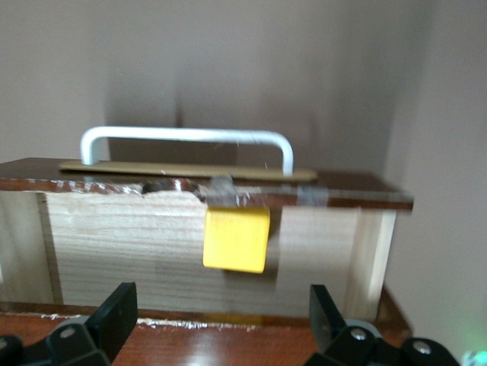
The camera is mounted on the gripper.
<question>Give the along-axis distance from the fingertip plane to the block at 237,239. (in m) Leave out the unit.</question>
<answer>0.07</answer>
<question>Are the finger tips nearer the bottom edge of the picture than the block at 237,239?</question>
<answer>yes</answer>
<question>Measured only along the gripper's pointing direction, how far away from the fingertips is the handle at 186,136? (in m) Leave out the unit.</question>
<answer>0.06</answer>
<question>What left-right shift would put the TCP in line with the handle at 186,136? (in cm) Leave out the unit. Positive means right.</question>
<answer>-3</answer>
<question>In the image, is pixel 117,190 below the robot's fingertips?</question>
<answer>no</answer>
